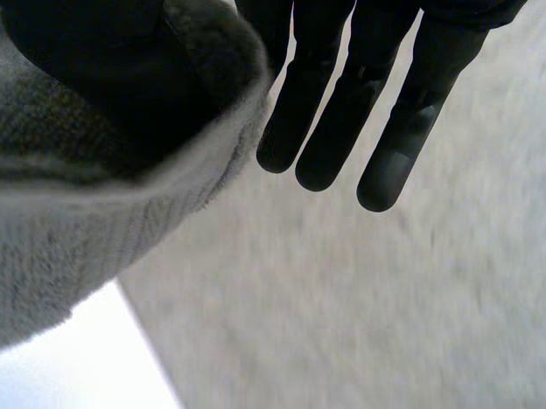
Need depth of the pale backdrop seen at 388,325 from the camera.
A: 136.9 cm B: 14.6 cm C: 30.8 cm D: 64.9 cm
D
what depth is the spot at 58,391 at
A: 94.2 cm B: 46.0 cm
B
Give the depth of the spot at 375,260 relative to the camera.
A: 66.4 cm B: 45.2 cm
A
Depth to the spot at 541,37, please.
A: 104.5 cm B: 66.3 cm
B
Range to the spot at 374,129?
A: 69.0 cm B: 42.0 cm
A
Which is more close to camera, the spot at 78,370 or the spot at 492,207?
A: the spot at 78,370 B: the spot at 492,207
A
